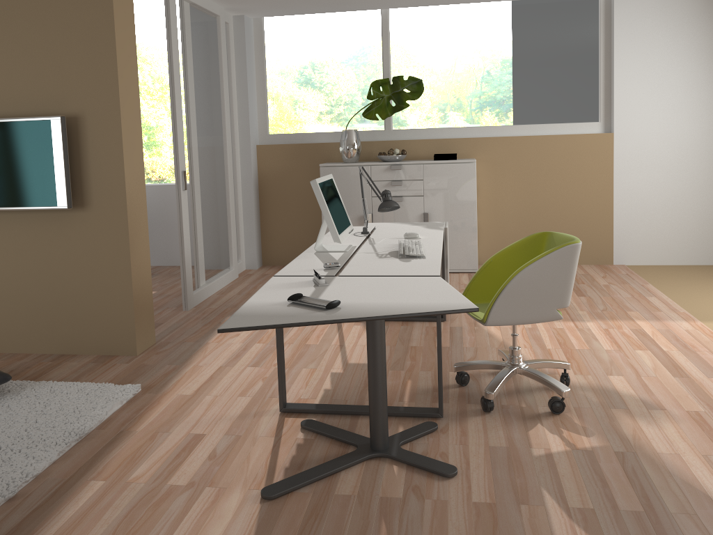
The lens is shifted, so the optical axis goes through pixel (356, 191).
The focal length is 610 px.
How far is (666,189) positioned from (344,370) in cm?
403

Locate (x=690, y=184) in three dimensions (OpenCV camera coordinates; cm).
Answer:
(322, -7, 591)

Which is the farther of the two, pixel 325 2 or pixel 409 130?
pixel 409 130

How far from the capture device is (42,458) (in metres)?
2.62

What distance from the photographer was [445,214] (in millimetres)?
5914

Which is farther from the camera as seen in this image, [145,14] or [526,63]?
[145,14]

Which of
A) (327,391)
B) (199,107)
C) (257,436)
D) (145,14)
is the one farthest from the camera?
(145,14)

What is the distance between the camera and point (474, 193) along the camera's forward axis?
230 inches

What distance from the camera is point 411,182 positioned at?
5.93 meters

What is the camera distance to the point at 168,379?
11.6 feet

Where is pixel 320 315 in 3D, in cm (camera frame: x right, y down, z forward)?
(-13, 46, 227)

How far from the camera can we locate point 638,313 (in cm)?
447

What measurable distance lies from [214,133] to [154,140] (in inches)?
324

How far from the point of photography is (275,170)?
652cm

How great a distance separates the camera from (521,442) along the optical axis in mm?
2664

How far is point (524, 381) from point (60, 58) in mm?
3363

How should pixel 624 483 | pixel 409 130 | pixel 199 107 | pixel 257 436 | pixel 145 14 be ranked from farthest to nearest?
pixel 145 14 → pixel 409 130 → pixel 199 107 → pixel 257 436 → pixel 624 483

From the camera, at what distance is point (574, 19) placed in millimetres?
6031

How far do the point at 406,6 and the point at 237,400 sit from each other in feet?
14.0

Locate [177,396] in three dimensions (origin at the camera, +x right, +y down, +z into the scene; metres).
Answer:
(-0.96, 1.09, 3.28)

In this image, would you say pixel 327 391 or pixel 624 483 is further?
pixel 327 391

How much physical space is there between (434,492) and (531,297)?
1050 millimetres

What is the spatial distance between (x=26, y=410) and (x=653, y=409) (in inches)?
122
